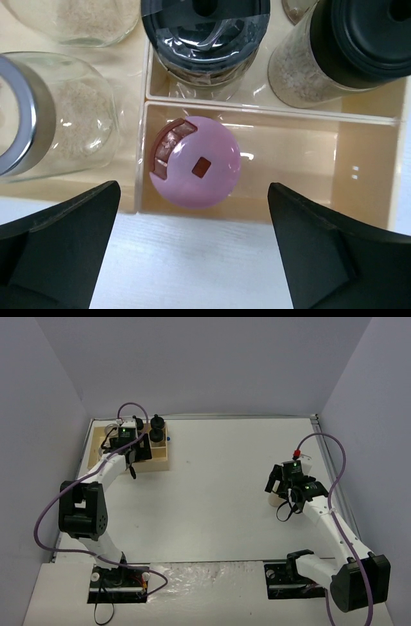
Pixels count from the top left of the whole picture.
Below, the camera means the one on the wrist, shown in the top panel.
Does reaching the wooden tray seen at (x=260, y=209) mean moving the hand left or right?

Right!

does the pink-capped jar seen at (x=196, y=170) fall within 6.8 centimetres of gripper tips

yes

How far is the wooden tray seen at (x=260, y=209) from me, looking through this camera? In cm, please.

About 20.6 centimetres.

